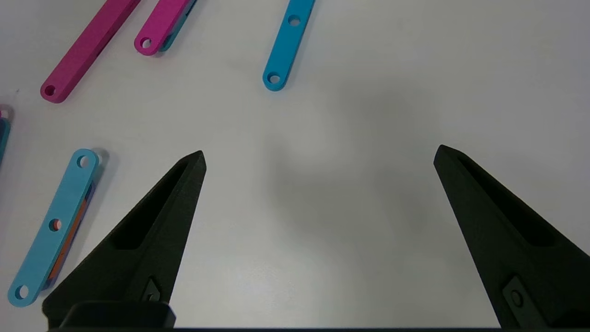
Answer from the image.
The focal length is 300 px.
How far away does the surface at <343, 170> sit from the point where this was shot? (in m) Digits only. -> 0.223
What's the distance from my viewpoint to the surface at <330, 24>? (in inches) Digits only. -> 9.4
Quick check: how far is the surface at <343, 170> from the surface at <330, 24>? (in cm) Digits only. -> 11.9
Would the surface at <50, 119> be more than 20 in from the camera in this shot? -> no
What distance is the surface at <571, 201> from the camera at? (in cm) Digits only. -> 21.1
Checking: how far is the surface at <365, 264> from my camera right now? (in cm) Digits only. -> 21.2
